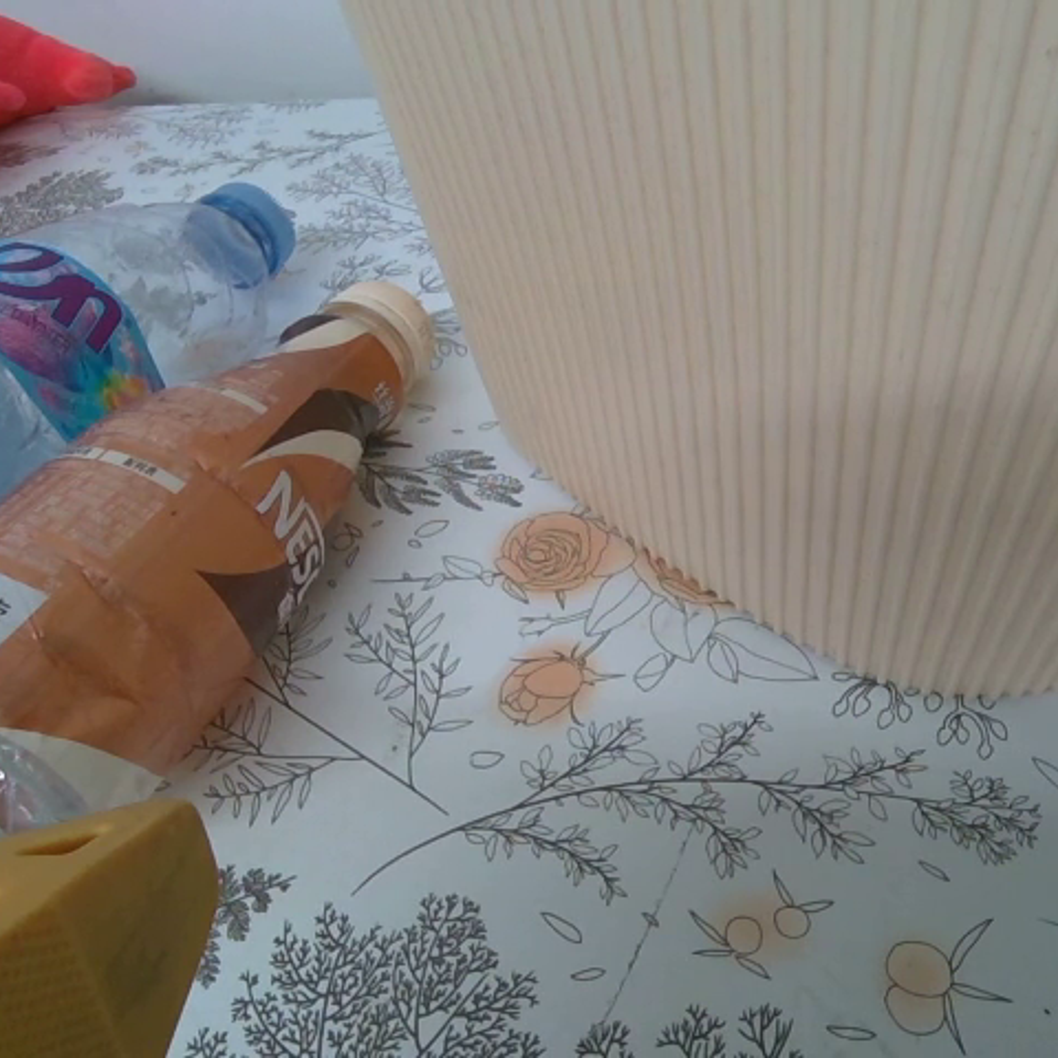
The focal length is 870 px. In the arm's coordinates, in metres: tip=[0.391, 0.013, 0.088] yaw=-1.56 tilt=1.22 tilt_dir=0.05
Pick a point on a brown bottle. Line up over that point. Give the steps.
Brown bottle: pixel (179, 552)
Where the gripper would land: (687, 1024)
Offset right in the image ≈ -0.090 m
Offset up in the image ≈ 0.070 m
Image right, in the arm's axes = (cos(yaw), sin(yaw)) = (cos(-1.56), sin(-1.56)) = (0.011, -1.000)
Image up, in the arm's axes = (-sin(yaw), cos(yaw)) = (1.000, 0.011)
Move = offset right × image right + offset up × image up = -0.090 × (0.011, -1.000) + 0.070 × (1.000, 0.011) = (0.069, 0.091) m
Goal = tip + move = (0.391, 0.013) + (0.069, 0.091) = (0.460, 0.104) m
Distance to move = √(0.069² + 0.091²) = 0.114 m
Already lined up (within 0.02 m)? 0.114 ≥ 0.02, so no
